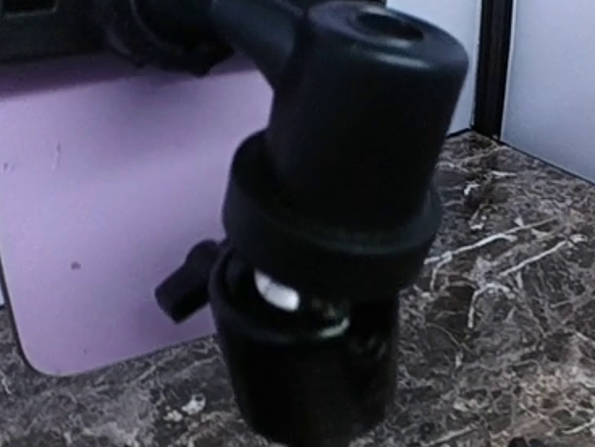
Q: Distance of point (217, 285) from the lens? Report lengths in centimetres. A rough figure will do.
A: 7 centimetres
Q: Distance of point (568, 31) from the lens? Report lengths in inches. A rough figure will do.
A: 22 inches
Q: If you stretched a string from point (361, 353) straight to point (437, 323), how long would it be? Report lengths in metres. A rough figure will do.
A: 0.32 metres
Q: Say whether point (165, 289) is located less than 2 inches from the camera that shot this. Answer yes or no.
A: no
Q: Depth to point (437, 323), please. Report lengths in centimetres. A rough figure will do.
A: 38 centimetres
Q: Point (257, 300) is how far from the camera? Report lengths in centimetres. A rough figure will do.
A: 7 centimetres
